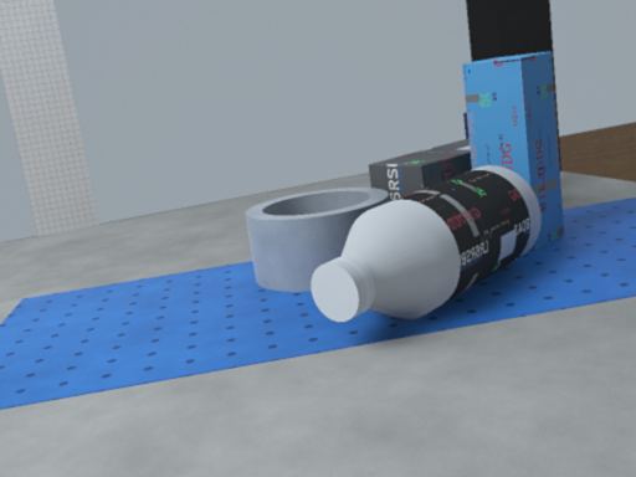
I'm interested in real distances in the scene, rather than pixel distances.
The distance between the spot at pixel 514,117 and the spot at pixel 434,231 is 15 cm.
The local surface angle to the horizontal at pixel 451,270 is 84 deg.
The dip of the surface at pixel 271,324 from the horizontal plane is 0 deg.
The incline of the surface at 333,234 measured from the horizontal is 90 deg.
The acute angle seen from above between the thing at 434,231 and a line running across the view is 50 deg.
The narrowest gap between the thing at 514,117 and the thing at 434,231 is 3 cm.
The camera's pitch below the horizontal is 13 deg.
